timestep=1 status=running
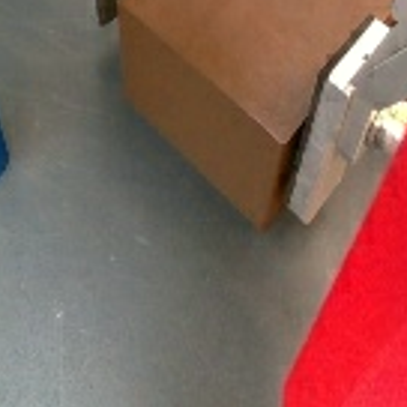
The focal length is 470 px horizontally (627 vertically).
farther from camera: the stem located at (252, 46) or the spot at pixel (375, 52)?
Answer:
the stem located at (252, 46)
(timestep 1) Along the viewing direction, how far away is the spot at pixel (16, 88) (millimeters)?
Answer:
156 millimetres
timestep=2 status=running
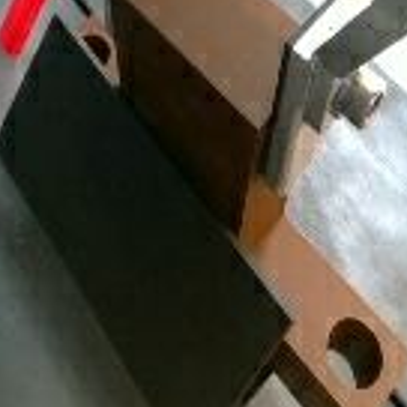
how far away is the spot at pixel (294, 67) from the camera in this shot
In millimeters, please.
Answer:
106 millimetres
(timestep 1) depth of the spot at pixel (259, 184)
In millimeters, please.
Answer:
128 millimetres
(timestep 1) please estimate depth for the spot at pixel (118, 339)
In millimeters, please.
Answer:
120 millimetres
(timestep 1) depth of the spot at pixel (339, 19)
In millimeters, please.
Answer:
139 millimetres
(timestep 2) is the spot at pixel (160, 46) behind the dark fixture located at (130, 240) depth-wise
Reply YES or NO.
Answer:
NO
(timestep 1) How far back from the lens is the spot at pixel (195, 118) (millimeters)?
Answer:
135 millimetres
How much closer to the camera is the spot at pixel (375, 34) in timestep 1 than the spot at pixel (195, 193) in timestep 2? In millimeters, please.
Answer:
32 millimetres
